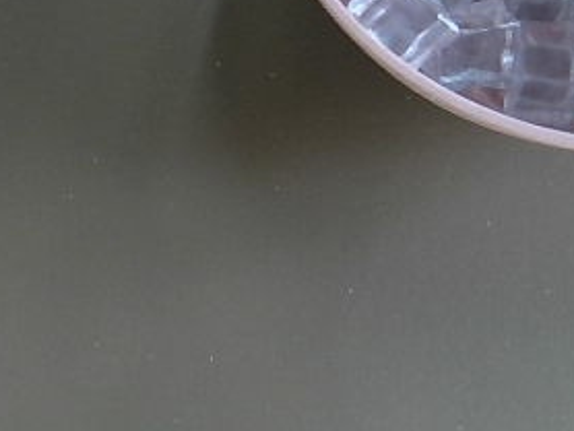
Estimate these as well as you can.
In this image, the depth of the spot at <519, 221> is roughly 34.0 cm.
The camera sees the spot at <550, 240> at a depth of 33.9 cm.
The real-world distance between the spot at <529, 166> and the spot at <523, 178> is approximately 0.5 cm.
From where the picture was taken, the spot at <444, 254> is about 33.9 cm away.
